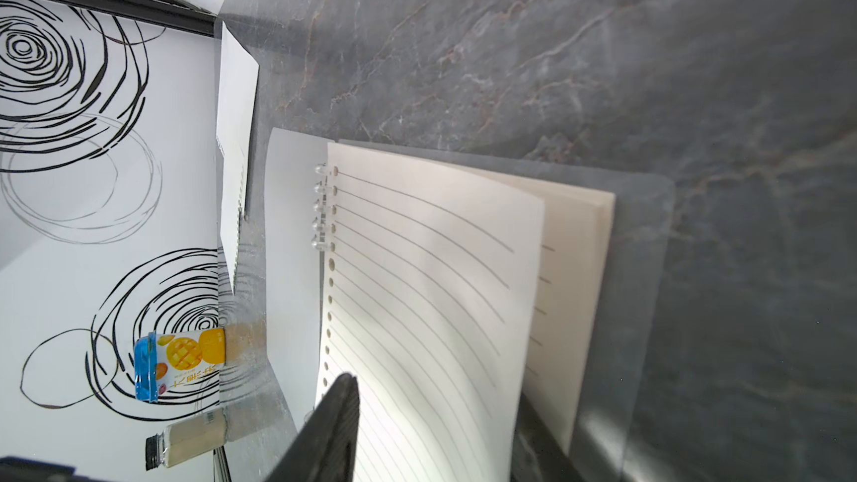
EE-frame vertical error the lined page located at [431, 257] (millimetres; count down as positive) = -18
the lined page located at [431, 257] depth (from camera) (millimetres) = 117
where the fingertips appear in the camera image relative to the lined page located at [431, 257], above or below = below
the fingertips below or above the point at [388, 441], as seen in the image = above
